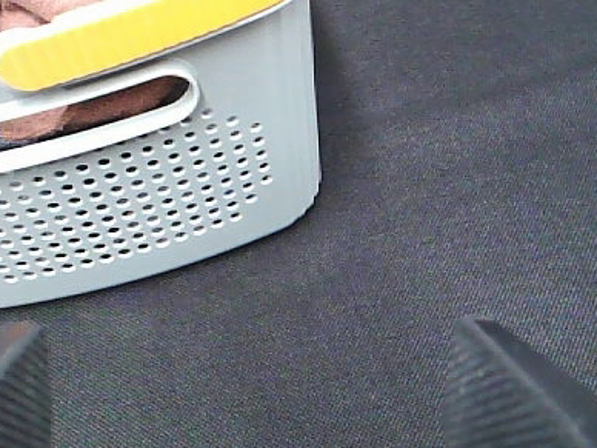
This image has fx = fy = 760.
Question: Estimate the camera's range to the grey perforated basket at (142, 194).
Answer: Approx. 362 millimeters

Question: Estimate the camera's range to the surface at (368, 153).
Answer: Approx. 469 millimeters

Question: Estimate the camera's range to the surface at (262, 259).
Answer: Approx. 430 millimeters

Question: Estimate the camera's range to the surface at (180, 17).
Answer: Approx. 274 millimeters

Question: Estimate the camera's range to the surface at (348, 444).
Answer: Approx. 367 millimeters

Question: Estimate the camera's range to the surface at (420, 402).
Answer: Approx. 375 millimeters

